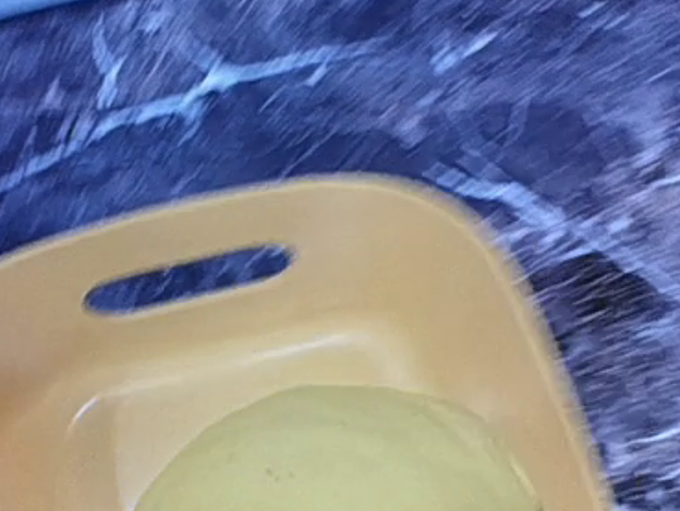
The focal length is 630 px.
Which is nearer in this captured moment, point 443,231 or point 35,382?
point 443,231

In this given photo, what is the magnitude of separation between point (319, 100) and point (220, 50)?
0.237ft

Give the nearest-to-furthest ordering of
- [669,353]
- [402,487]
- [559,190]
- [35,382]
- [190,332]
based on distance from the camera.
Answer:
1. [402,487]
2. [35,382]
3. [190,332]
4. [669,353]
5. [559,190]

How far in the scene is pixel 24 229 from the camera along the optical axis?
1.046ft

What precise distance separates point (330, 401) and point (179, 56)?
319 millimetres

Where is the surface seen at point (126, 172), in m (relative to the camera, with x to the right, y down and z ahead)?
(-0.118, -0.045, 0.334)

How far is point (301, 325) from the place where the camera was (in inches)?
11.30

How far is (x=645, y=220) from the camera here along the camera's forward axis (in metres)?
0.33

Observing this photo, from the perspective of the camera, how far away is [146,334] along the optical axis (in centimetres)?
25.8

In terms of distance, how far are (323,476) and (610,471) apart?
25.3 cm

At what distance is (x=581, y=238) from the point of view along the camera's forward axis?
0.33 metres

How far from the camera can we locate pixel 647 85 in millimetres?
372

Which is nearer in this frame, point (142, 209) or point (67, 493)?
point (67, 493)

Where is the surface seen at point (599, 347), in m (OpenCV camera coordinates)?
(0.134, 0.048, 0.306)

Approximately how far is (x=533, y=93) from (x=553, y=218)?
84 mm

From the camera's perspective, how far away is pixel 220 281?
31.3cm

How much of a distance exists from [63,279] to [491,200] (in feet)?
0.73

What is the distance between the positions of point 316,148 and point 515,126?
11.7 cm

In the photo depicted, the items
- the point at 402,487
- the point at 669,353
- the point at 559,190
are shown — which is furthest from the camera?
the point at 559,190

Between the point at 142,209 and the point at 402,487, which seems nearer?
the point at 402,487

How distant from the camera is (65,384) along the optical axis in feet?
0.84

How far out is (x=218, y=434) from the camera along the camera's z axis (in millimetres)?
91

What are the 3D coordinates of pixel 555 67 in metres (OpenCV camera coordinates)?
(0.137, -0.118, 0.373)
